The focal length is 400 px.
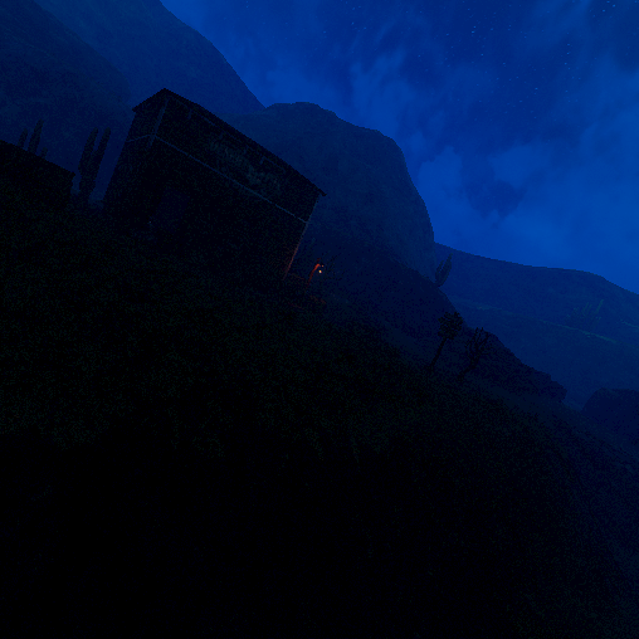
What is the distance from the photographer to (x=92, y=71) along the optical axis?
5496 cm

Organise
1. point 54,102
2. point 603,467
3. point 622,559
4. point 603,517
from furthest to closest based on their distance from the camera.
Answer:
point 54,102
point 603,467
point 603,517
point 622,559

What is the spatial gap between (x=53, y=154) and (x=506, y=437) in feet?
149

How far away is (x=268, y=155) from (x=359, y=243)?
71.0ft

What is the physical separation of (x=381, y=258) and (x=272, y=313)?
28.2 m

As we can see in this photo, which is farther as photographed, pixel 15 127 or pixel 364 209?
pixel 364 209

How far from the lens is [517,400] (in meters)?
28.6

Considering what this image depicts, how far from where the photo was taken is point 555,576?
1367 centimetres

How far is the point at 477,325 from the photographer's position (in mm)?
72596

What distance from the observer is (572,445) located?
2709 centimetres

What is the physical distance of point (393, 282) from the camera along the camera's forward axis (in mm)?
41462

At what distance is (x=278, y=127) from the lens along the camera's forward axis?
204 feet

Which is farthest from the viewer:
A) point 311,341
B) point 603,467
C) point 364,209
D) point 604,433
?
point 364,209

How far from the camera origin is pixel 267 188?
23.8 meters

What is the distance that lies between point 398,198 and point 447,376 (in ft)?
148

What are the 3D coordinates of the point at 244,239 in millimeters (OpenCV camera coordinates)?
(-4427, -4714, 23909)

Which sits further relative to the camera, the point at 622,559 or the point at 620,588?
the point at 622,559

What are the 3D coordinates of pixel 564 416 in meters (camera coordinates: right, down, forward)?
(18.40, 7.34, 30.15)

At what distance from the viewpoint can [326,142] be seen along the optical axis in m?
60.6

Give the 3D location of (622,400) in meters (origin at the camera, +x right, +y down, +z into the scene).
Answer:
(30.17, 8.10, 40.04)

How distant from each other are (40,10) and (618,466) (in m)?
76.0

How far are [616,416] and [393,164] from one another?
50.2 metres

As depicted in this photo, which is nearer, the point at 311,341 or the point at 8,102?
the point at 311,341
